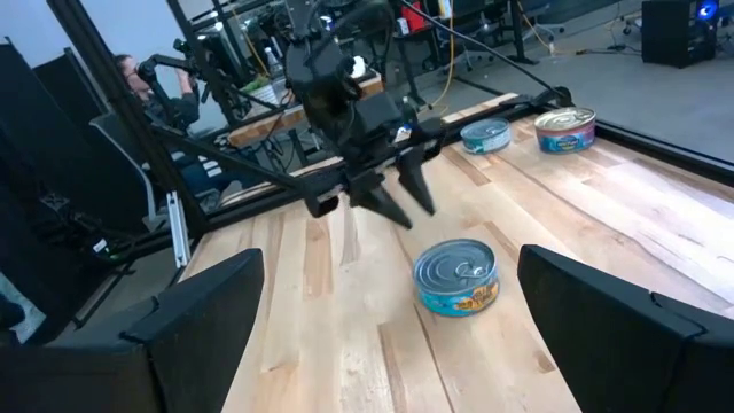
**For the can seen at [454, 270], is its width over 0.04 meters? Format: JSON**
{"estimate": true}

